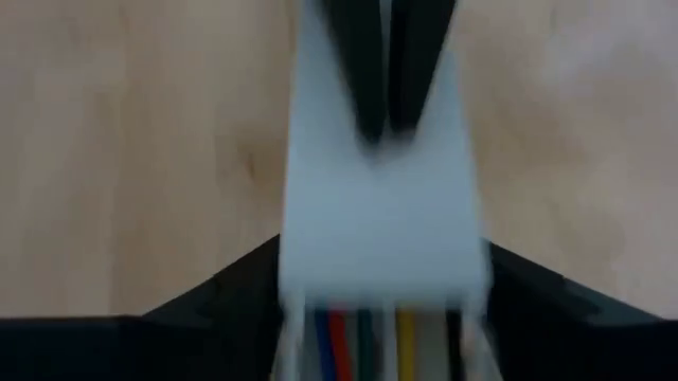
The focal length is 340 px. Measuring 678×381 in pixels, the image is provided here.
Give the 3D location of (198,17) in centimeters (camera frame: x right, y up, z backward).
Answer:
(-8.0, 9.8, -19.1)

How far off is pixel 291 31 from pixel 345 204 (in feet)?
0.437

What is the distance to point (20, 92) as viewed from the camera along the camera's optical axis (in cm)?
17.4

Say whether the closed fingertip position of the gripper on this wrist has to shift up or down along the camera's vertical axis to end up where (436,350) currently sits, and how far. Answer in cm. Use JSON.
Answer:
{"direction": "down", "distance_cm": 3.4}

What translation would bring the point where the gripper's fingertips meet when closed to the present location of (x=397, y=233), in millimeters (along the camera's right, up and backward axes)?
(3, 9, 26)

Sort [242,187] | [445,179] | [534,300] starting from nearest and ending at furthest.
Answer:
[534,300]
[445,179]
[242,187]

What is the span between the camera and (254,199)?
0.144 metres

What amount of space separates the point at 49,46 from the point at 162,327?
0.736 feet

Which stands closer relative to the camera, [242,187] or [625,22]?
[242,187]

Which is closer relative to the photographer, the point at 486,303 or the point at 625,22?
the point at 486,303

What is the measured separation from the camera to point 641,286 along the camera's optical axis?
0.123m

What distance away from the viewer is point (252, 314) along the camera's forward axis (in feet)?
0.221

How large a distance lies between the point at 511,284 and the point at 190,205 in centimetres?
12.3

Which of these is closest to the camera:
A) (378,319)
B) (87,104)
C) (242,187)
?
(378,319)

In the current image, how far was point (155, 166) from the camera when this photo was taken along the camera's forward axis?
15.3 centimetres

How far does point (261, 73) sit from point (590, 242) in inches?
6.36

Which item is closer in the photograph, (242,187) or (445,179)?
(445,179)

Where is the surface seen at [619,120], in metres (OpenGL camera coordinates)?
(0.123, 0.032, -0.152)

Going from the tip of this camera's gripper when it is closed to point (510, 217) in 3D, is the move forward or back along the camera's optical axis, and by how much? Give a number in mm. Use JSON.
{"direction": "forward", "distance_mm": 27}

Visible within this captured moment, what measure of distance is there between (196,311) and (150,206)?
102mm

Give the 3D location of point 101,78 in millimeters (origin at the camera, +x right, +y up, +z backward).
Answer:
(-124, 58, -176)

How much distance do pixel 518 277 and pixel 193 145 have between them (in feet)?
0.458

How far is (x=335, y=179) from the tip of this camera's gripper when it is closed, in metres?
0.032

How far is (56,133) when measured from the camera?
0.534 feet

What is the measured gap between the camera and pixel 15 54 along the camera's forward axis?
0.186m

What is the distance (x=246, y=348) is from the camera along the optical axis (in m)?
0.065

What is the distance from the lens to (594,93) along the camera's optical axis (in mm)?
159
